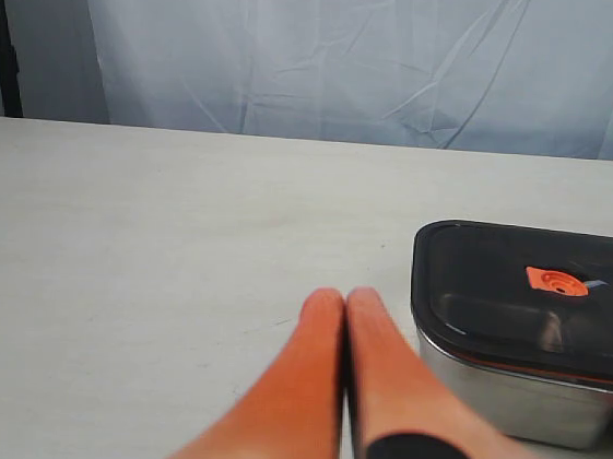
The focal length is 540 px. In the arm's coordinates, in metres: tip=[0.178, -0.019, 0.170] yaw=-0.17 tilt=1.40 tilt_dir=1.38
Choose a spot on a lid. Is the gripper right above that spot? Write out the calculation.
Lid: at (544, 302)
Spot straight below the gripper: below the image
Error right in the image ≈ 0.136 m
Error up in the image ≈ 0.158 m
Image right, in the arm's axes = (cos(yaw), sin(yaw)) = (cos(-0.17), sin(-0.17)) = (0.986, -0.169)
Image up, in the arm's axes = (-sin(yaw), cos(yaw)) = (0.169, 0.986)
Move = error right × image right + error up × image up = 0.136 × (0.986, -0.169) + 0.158 × (0.169, 0.986) = (0.161, 0.133) m
Target = tip + move = (0.178, -0.019) + (0.161, 0.133) = (0.339, 0.114) m
Length of the move = √(0.161² + 0.133²) = 0.209 m
Lined up (within 0.02 m)? 0.209 ≥ 0.02, so no
